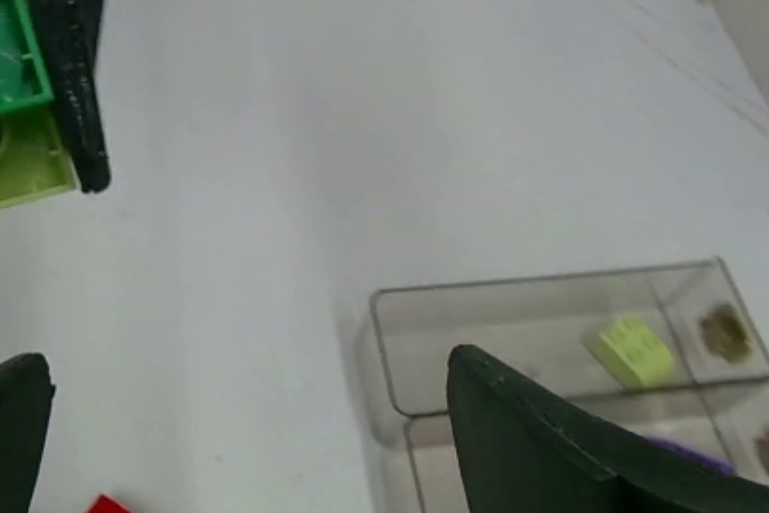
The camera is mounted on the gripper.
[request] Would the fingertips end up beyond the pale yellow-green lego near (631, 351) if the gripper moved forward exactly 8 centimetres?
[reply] no
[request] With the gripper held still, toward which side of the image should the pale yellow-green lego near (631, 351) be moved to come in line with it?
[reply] left
